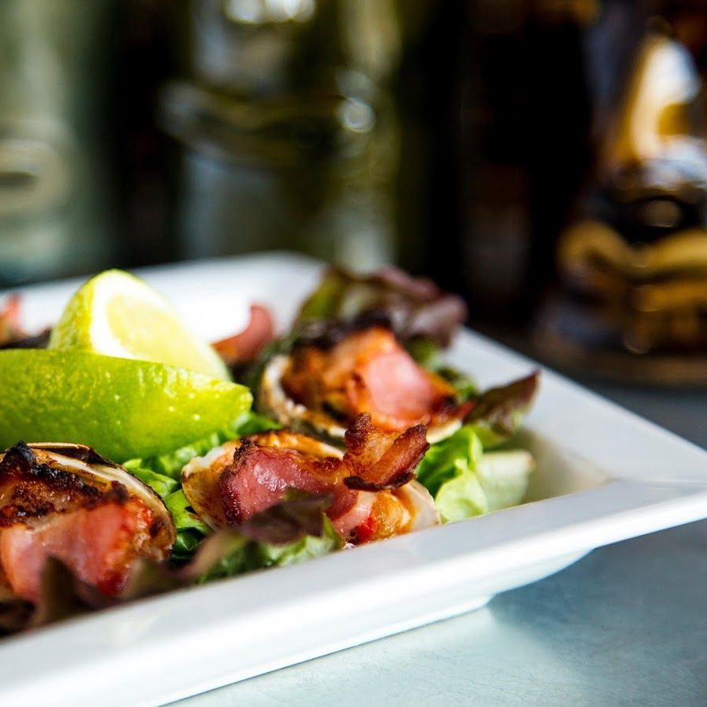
Q1. Estimate depth: the lime wedge seen at (x=95, y=402). (Unit: centimeters) Just the number.
A1. 36.2

Q2. Estimate depth: the bacon strip seen at (x=320, y=474). (Unit: centimeters) Just the number.
A2. 35.0

Q3. Estimate depth: the grilled clam seen at (x=39, y=519). (Unit: centimeters) Just the number.
A3. 32.7

Q4. Estimate depth: the spot at pixel (x=143, y=524). (Unit: centimeters) Just the number.
A4. 32.8

Q5. Estimate depth: the spot at pixel (x=89, y=376). (Unit: centimeters) Just the number.
A5. 36.3

Q6. Estimate depth: the spot at pixel (x=575, y=585). (Unit: centimeters) Just the number.
A6. 38.5

Q7. how far away is the spot at pixel (x=175, y=397) from the camera in this shot
(Unit: centimeters) Just the number.
A7. 36.1

Q8. If I drew a straight line from the bacon strip seen at (x=320, y=474) to the lime wedge seen at (x=95, y=402), how long would it be? (Unit: centimeters) Just the number.
A8. 5.1

